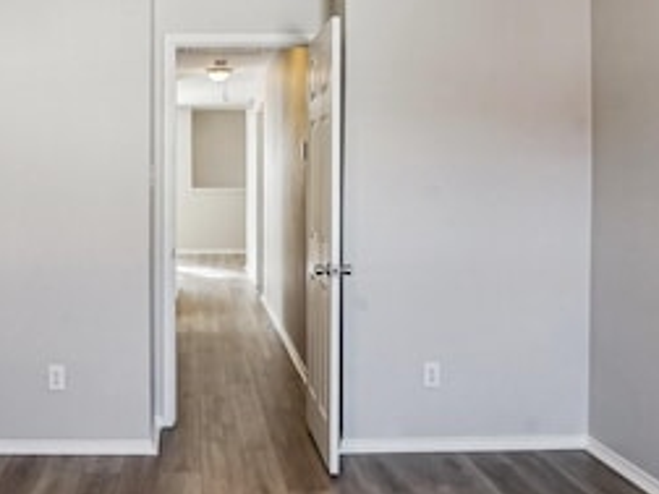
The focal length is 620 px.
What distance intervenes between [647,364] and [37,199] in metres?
2.80

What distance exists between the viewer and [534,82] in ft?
10.7

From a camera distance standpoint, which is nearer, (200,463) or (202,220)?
(200,463)

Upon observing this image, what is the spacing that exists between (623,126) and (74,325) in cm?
268

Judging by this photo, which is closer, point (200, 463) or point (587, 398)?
point (200, 463)

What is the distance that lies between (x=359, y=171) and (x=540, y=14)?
3.79 ft

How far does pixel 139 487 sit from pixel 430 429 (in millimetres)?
1430

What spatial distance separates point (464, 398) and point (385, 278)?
70 centimetres

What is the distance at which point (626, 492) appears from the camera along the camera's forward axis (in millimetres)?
3117

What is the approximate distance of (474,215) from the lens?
3290mm

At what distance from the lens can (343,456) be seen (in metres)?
3.20

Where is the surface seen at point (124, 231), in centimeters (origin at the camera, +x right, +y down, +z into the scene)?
(-101, -8, 289)

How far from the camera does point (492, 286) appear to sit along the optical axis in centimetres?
334

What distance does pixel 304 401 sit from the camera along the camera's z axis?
3.89 meters

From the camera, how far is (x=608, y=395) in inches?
133

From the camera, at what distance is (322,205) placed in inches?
120

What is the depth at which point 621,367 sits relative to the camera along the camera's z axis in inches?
129

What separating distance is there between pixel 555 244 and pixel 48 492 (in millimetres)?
2611

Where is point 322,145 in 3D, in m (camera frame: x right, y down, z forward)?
(-0.07, -0.50, 3.04)

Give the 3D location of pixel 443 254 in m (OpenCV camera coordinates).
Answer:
(0.49, 0.01, 3.27)

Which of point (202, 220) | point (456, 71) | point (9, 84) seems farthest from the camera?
point (202, 220)

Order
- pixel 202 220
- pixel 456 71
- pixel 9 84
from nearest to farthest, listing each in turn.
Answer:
pixel 9 84 → pixel 456 71 → pixel 202 220
